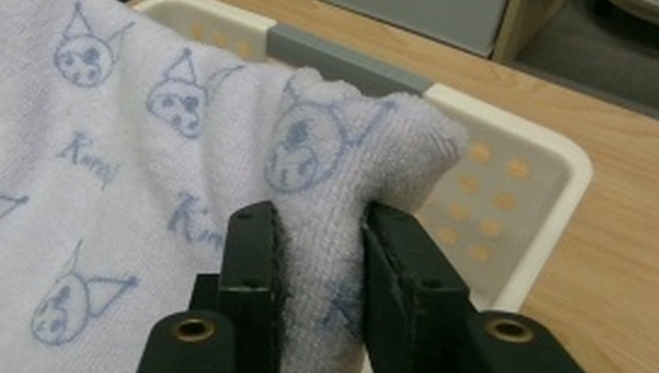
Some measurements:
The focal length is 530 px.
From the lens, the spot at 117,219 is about 12.1cm away.
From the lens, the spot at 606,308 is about 24.1cm away.
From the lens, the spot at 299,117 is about 10.5cm away.
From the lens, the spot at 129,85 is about 14.7cm away.
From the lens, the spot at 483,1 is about 128.5cm away.
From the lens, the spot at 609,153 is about 31.9cm away.
